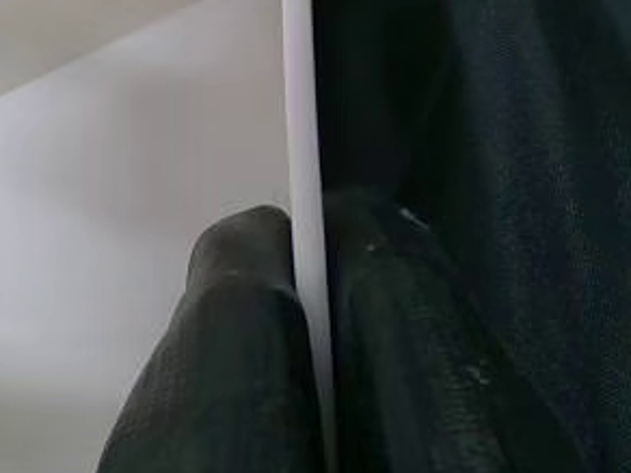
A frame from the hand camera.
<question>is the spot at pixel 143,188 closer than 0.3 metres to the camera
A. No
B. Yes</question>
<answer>B</answer>
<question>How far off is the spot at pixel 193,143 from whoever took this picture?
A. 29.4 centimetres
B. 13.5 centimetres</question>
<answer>B</answer>
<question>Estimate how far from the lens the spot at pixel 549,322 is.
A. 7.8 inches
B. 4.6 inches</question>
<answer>B</answer>
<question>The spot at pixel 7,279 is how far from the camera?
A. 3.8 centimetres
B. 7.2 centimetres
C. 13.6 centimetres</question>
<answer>C</answer>
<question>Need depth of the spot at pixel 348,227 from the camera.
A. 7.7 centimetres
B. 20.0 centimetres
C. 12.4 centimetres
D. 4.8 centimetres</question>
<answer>A</answer>
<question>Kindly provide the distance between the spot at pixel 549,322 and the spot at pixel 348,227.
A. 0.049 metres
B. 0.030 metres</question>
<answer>A</answer>
